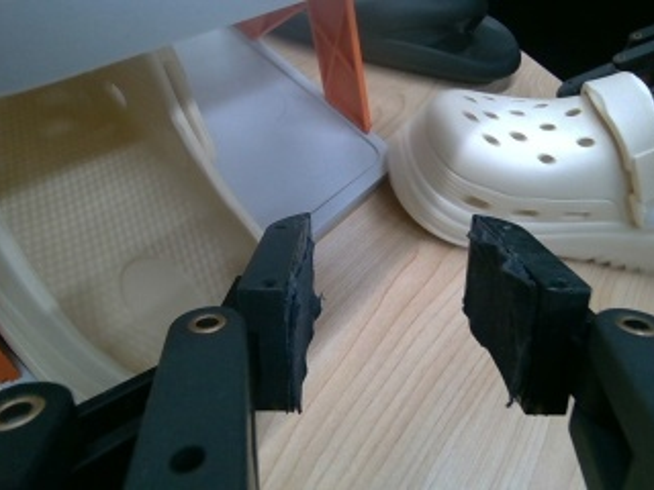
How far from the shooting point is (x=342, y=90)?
0.29 metres

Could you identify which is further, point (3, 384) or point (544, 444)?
point (544, 444)

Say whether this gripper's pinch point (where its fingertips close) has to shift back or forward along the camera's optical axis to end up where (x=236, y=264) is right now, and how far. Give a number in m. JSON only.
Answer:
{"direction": "forward", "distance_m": 0.063}

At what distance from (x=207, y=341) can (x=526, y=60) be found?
20.02 inches

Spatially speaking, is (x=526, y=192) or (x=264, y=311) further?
(x=526, y=192)

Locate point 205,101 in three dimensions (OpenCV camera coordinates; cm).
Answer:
(-7.4, -8.8, 27.5)

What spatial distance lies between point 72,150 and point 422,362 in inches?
7.64

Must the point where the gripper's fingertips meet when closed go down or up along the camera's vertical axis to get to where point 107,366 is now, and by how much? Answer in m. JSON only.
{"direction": "down", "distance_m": 0.033}

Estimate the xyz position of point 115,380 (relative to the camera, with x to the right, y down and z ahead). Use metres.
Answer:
(-0.061, 0.039, 0.131)

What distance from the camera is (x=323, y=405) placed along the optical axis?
0.678 ft

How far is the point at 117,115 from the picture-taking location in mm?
201

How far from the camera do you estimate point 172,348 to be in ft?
0.22

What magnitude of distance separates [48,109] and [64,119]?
1.0 cm

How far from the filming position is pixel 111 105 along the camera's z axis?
20.2 centimetres

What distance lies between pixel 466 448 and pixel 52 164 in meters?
0.23

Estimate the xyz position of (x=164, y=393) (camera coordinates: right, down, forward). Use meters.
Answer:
(-0.021, 0.019, 0.058)

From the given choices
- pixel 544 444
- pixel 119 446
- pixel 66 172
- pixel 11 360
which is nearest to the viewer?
pixel 119 446

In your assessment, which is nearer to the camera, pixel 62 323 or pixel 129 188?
pixel 62 323

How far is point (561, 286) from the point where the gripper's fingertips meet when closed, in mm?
46

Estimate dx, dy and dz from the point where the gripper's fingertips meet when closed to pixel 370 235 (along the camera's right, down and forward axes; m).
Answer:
(0.012, -0.008, 0.160)

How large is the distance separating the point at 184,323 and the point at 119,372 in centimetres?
7.4

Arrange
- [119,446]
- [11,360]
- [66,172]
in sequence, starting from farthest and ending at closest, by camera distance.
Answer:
[66,172]
[11,360]
[119,446]

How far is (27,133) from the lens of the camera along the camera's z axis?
0.20 meters

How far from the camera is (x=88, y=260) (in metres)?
0.17

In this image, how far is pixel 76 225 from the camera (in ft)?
0.58

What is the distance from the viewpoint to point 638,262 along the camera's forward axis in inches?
12.46

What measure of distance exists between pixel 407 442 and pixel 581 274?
19.0cm
